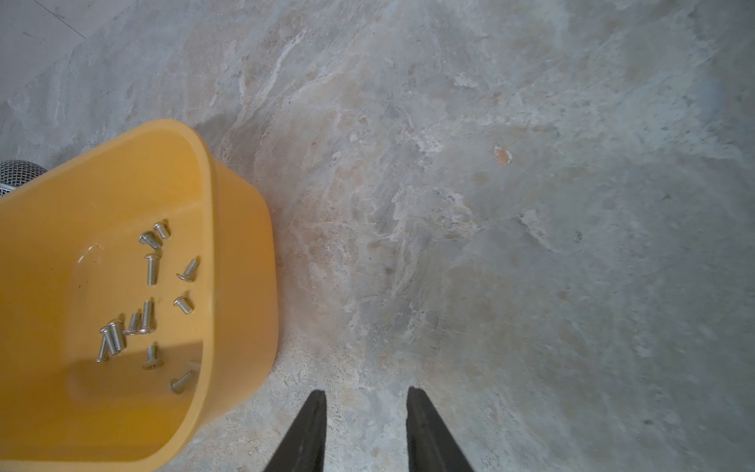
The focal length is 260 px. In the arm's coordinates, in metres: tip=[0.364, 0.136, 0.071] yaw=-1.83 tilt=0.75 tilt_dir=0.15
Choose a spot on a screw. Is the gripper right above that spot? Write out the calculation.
Screw: at (187, 276)
Spot straight below the gripper: (403, 368)
Offset right in the image ≈ -0.165 m
Offset up in the image ≈ 0.053 m
Image right, in the arm's axes = (cos(yaw), sin(yaw)) = (cos(-1.83), sin(-1.83)) = (-0.256, -0.967)
Image up, in the arm's axes = (-sin(yaw), cos(yaw)) = (0.967, -0.256)
Move = offset right × image right + offset up × image up = -0.165 × (-0.256, -0.967) + 0.053 × (0.967, -0.256) = (0.093, 0.146) m
Target = tip + move = (0.364, 0.136) + (0.093, 0.146) = (0.457, 0.282) m
Distance to move = √(0.093² + 0.146²) = 0.173 m
Lined up (within 0.02 m)? 0.173 ≥ 0.02, so no
